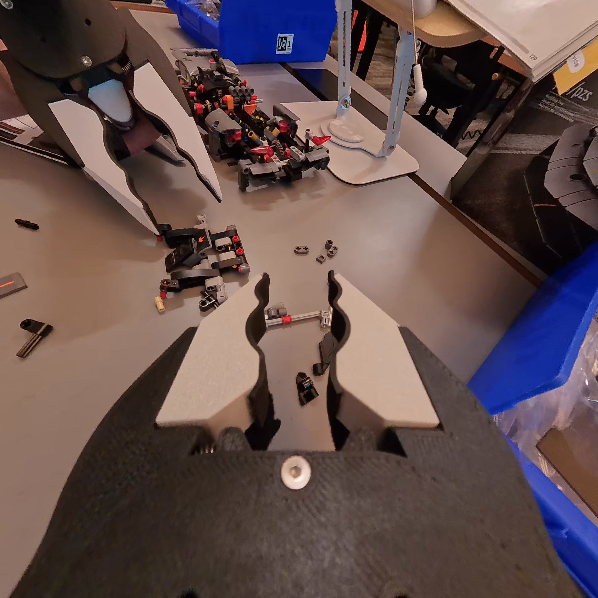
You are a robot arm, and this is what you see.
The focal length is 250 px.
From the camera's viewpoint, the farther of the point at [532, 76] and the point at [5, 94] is the point at [5, 94].
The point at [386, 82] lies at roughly 287.7 centimeters from the camera.
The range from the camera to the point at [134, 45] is 18.1 centimeters.
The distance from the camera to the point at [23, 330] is 17.4 centimeters.
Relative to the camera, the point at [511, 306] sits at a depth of 28.1 centimeters.
